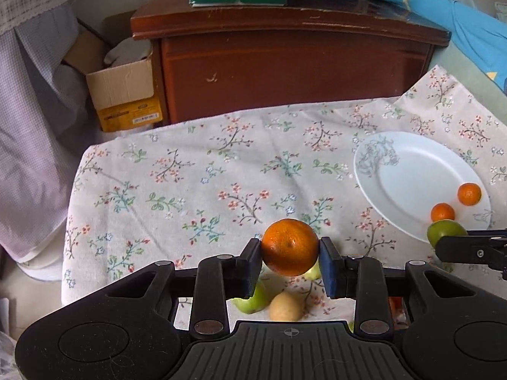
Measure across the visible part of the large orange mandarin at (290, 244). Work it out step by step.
Real size ≈ 3.0 cm
Endpoints: (290, 218), (290, 276)
Size in the image = 276 − 218 = 58 px
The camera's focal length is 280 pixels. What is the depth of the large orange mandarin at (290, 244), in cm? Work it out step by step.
Depth = focal length × real size / size in the image = 280 × 3.0 / 58 = 14.5 cm
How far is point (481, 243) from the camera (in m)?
0.146
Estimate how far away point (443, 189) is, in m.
0.350
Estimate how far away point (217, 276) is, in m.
0.087
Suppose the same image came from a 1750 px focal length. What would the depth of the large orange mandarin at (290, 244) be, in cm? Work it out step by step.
Depth = focal length × real size / size in the image = 1750 × 3.0 / 58 = 90.5 cm
